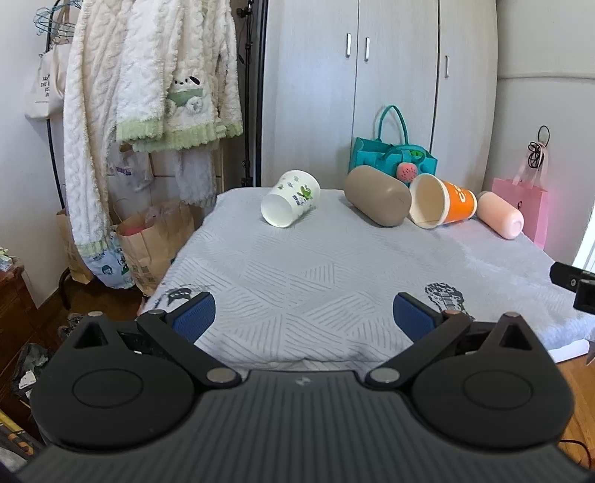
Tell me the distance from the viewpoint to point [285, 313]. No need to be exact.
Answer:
25cm
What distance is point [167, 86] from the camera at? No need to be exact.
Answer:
54cm
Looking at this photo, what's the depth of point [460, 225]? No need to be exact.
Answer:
46cm
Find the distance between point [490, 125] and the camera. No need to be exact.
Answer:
100cm
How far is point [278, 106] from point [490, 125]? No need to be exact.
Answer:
99cm
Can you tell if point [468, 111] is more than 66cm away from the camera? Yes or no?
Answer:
yes
